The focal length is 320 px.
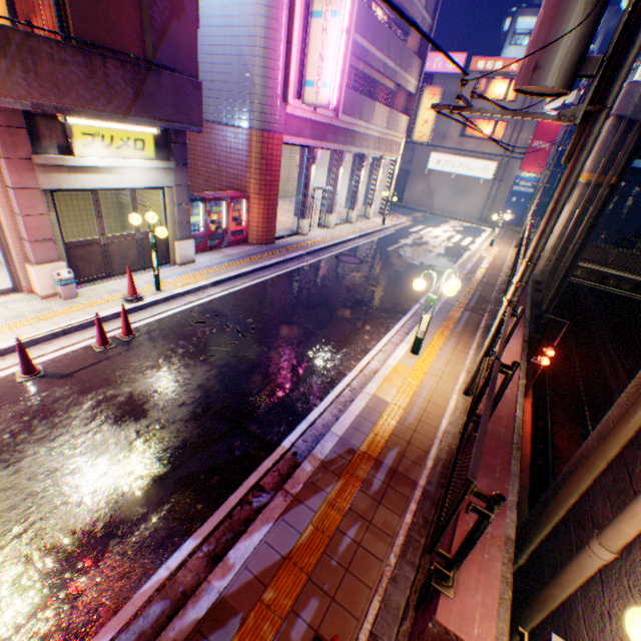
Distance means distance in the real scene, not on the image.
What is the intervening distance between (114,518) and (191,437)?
1485mm

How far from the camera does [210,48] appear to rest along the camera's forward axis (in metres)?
12.2

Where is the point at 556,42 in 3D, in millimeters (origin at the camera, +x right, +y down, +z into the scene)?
(3214, -3787, 4367)

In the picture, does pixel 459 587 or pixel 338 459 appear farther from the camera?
pixel 338 459

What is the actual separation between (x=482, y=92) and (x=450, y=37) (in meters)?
32.0

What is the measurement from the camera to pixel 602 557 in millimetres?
3148

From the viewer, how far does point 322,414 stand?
6371 millimetres

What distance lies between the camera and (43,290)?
8062 millimetres

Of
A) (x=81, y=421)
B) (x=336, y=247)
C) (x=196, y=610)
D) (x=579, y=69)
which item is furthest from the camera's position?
(x=336, y=247)

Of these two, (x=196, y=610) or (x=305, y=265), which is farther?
(x=305, y=265)

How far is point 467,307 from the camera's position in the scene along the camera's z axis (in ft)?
38.4

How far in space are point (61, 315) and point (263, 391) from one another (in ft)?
17.4

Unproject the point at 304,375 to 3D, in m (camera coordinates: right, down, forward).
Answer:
(-0.36, 1.25, 7.36)

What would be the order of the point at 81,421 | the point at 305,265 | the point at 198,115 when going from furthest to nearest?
the point at 305,265 → the point at 198,115 → the point at 81,421

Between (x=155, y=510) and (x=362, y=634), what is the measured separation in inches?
116

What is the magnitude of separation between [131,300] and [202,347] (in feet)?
8.66

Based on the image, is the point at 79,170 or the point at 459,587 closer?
the point at 459,587

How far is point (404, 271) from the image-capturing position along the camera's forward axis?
591 inches

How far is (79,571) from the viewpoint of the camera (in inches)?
145

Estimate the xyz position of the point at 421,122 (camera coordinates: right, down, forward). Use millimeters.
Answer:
(7057, -13867, 22469)

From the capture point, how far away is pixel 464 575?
3.11 metres

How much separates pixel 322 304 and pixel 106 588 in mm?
8284

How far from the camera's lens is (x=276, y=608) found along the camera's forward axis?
348cm
